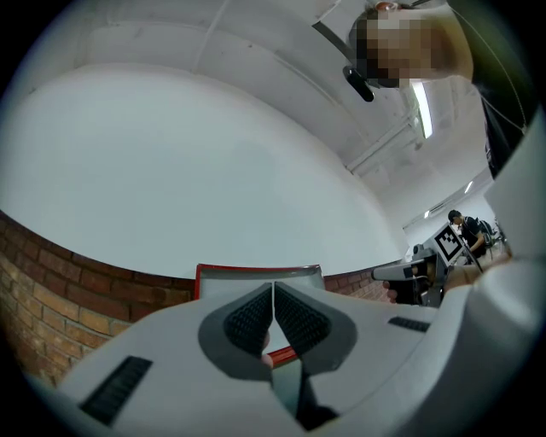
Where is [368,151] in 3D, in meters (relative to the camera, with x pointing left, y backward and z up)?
(-1.367, -1.486, 0.967)

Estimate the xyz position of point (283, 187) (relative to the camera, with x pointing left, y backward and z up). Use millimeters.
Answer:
(-45, -547, 135)

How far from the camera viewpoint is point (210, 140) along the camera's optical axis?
1.426 feet

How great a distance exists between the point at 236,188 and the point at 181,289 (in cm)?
35.4

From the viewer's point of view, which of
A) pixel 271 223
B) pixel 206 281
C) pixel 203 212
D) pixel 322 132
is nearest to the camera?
pixel 206 281

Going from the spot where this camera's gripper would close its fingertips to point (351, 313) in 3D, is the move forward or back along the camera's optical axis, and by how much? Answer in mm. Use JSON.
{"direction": "back", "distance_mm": 58}

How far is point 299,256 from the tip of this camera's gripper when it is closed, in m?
0.327

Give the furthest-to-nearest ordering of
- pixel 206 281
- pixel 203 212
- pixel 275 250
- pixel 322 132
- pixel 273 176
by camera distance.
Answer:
pixel 322 132 > pixel 273 176 > pixel 275 250 > pixel 203 212 > pixel 206 281

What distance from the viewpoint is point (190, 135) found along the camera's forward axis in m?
0.391

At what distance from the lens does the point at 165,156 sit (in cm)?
30.2

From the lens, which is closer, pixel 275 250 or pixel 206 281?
pixel 206 281

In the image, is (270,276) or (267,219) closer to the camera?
(270,276)

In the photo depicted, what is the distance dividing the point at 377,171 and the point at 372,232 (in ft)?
6.792

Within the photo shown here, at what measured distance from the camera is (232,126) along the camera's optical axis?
56.4 cm

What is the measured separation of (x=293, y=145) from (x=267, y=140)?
0.275 metres

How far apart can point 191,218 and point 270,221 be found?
0.768ft

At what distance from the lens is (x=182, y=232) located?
25.6cm

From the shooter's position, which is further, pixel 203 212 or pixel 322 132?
pixel 322 132

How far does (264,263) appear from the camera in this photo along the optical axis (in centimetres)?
33.5

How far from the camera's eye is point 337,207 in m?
0.791

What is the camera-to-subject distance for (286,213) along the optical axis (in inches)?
18.74

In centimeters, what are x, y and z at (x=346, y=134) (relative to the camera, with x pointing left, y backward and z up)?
(-110.2, -157.5, 126.2)

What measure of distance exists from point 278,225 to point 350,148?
7.171 feet

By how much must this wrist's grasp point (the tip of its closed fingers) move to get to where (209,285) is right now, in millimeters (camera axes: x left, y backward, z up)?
(139, -121, -85)

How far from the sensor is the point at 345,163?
1790 millimetres

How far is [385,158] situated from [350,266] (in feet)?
8.993

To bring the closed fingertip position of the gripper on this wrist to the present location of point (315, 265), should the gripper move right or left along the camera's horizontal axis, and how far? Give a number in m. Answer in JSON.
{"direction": "right", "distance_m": 0.128}
